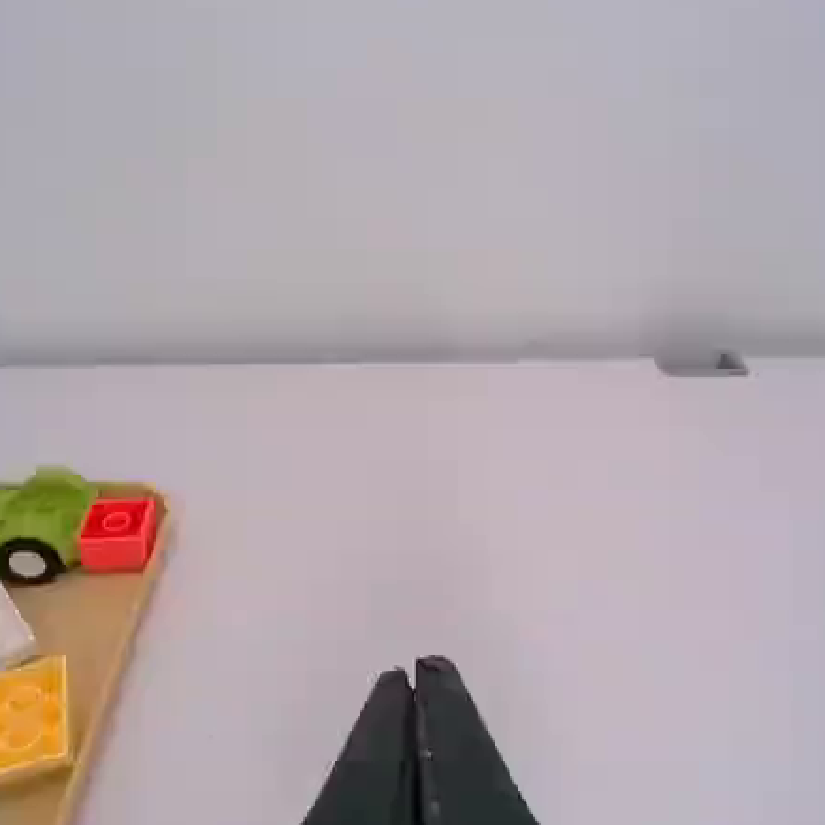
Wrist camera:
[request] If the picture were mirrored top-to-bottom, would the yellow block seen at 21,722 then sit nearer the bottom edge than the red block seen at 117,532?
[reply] no
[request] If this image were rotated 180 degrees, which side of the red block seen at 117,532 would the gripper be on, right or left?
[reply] left
